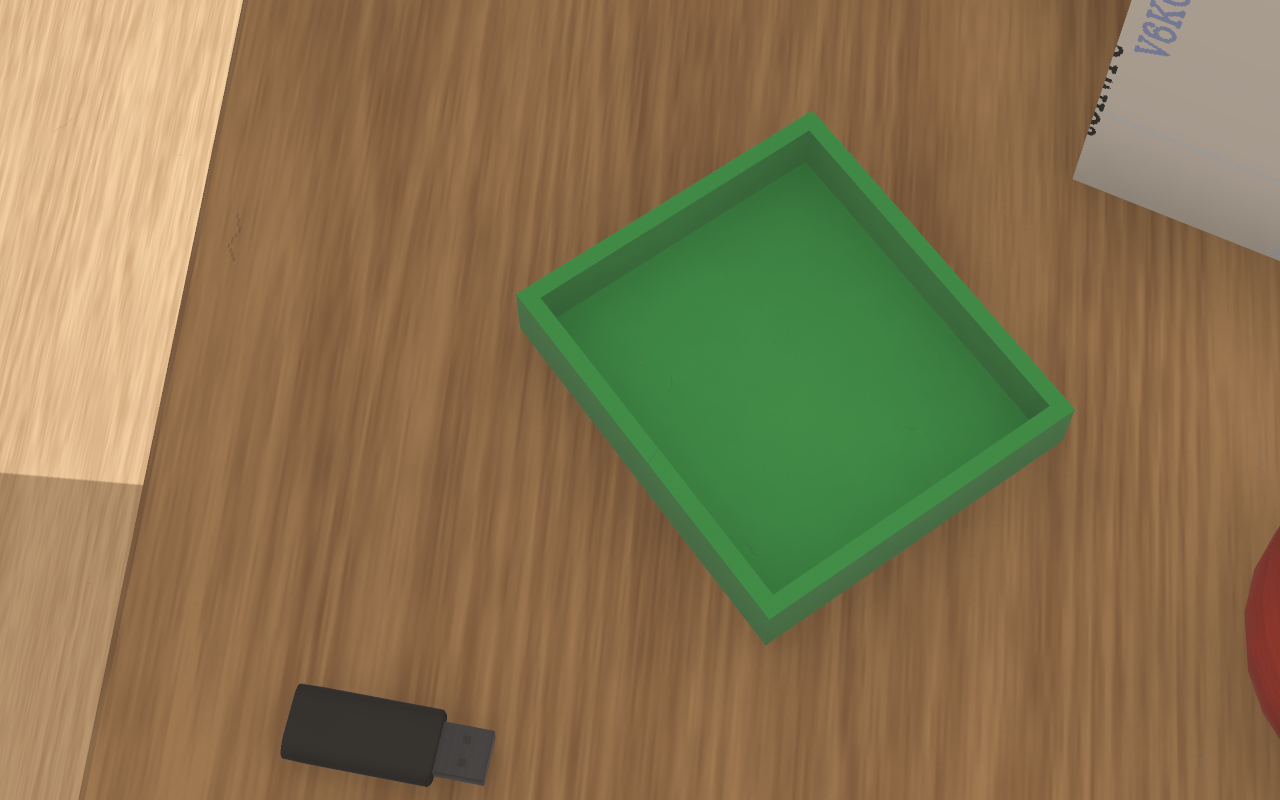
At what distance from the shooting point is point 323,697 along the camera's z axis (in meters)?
0.507

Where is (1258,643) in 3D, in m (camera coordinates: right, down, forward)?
(0.132, 0.052, 0.477)

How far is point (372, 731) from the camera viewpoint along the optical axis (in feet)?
1.651

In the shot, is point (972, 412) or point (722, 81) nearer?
point (972, 412)

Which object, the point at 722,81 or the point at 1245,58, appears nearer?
the point at 1245,58

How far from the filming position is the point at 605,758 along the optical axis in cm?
51.0

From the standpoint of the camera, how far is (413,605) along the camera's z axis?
52.6 centimetres

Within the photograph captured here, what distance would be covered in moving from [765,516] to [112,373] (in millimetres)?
853

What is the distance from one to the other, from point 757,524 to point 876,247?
82 millimetres

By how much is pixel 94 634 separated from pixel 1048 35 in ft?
2.635

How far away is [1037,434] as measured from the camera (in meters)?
0.524

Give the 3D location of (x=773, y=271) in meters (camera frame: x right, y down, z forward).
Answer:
(0.034, -0.032, 0.560)

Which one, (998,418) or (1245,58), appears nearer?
(1245,58)

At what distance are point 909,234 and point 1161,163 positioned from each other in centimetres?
6.5

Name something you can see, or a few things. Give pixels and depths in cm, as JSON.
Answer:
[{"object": "USB stick", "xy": [383, 738], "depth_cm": 50.3}]

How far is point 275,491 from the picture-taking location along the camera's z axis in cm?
53.8

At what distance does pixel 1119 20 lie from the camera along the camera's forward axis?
0.596 m

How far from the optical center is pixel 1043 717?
513 mm
